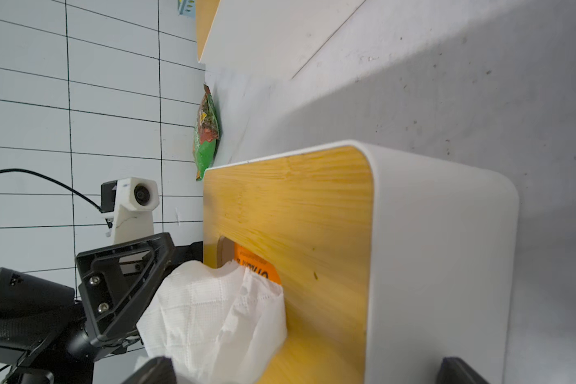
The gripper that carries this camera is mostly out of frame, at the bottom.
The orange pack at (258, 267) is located 6.1 cm from the end effector's fingertips.
